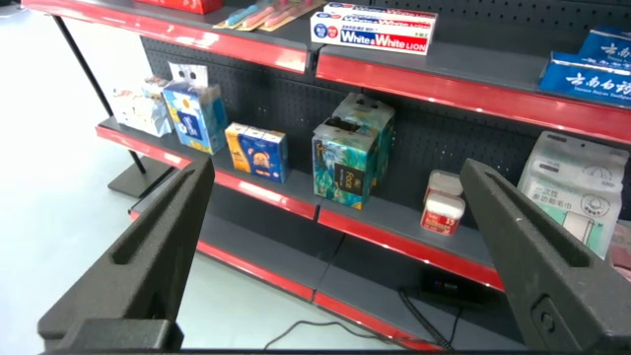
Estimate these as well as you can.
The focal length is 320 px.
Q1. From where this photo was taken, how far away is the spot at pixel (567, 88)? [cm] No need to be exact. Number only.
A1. 43

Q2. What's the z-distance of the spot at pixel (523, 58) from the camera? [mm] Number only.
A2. 525

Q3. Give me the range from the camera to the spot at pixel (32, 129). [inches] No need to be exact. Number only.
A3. 71

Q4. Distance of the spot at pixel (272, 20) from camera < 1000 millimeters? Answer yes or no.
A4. Yes.

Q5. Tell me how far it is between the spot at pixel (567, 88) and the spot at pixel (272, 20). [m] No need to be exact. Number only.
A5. 0.50

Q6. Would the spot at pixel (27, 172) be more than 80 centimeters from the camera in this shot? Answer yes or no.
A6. Yes.

